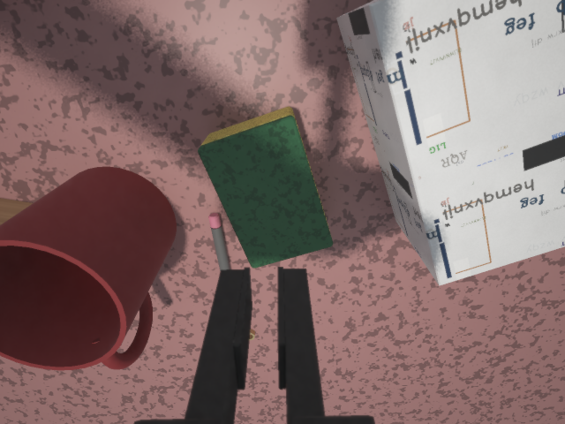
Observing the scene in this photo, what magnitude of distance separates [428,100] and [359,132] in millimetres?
86

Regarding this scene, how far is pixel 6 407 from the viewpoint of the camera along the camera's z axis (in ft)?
1.186

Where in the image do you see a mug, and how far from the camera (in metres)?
[64, 298], 0.228 metres

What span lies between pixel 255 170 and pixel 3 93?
172 mm

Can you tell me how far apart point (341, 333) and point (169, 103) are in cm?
25.1

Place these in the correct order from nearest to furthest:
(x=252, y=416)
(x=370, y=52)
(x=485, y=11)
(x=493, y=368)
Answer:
1. (x=485, y=11)
2. (x=370, y=52)
3. (x=493, y=368)
4. (x=252, y=416)

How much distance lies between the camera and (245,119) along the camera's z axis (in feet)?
0.732

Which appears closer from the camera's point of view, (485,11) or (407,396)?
(485,11)

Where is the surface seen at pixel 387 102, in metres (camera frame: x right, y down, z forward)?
(0.049, -0.051, 0.155)

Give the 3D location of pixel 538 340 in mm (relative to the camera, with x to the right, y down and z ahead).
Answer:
(255, 128, 327)

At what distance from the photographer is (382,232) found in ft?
0.874

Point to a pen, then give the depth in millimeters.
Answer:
[219, 241], 258 millimeters

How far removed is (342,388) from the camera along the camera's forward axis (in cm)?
35.6

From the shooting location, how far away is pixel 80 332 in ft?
0.691

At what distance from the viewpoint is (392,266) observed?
282 mm

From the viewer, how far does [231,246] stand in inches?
10.63

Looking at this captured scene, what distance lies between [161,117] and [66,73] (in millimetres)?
62

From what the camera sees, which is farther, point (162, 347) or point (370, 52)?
point (162, 347)

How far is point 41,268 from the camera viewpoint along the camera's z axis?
22.6 centimetres

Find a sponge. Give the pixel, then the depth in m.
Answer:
(267,187), 0.207 m
